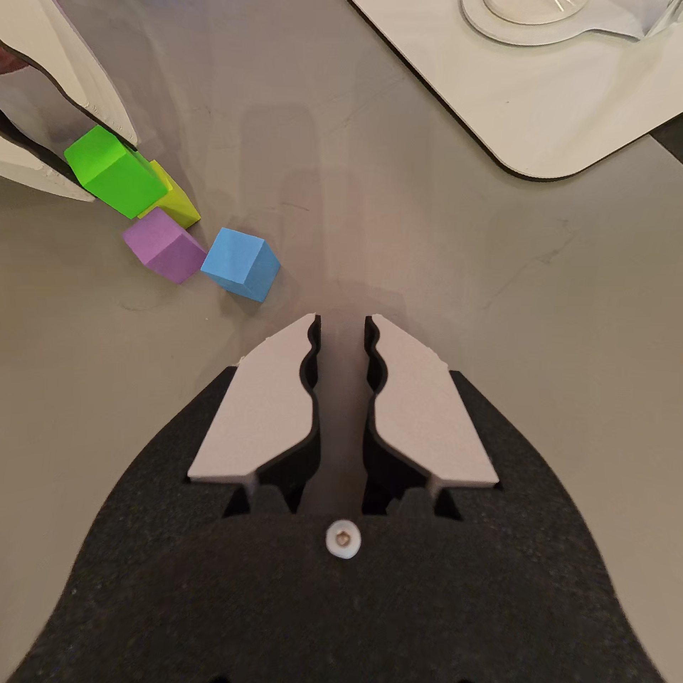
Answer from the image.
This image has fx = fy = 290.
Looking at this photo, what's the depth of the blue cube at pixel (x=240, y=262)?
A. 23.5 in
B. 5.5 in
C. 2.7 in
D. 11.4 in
B.
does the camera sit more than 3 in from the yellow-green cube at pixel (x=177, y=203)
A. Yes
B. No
A.
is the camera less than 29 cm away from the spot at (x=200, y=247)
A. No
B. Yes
B.
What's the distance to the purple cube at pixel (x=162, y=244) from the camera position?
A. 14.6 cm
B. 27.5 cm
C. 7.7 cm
A.
